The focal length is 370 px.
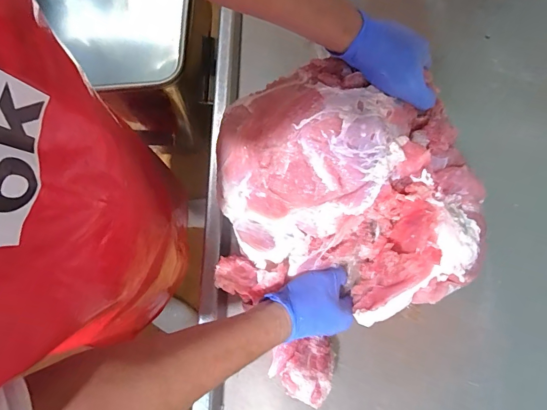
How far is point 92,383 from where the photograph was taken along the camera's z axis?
309 millimetres

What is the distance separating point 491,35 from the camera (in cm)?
74.3

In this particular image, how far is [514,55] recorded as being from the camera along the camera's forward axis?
0.727m

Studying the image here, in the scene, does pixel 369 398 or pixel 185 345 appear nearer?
pixel 185 345

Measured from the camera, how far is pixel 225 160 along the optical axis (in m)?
0.470

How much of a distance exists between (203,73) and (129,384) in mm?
1137

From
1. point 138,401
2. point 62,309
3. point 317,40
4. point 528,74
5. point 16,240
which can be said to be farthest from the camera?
point 528,74

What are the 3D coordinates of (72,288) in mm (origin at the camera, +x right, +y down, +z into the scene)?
(-155, 65, 290)

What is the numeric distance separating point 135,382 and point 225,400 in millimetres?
262

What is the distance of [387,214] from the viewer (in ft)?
1.416

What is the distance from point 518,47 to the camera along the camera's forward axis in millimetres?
736

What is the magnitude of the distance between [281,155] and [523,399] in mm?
522

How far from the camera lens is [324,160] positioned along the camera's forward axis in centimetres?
41.2

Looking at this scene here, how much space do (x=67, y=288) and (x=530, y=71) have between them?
2.806 ft

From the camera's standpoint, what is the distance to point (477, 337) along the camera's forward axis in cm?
59.3

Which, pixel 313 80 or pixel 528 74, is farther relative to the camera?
pixel 528 74

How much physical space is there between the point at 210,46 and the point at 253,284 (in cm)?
109.1

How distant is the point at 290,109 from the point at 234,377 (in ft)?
1.275

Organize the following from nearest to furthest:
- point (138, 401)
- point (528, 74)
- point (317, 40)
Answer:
point (138, 401)
point (317, 40)
point (528, 74)

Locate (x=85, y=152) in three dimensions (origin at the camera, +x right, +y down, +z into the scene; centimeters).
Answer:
(-14.3, -4.1, 28.7)

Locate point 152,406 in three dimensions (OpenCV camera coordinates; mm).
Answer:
(-104, 173, 321)

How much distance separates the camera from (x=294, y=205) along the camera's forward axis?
43.9 cm
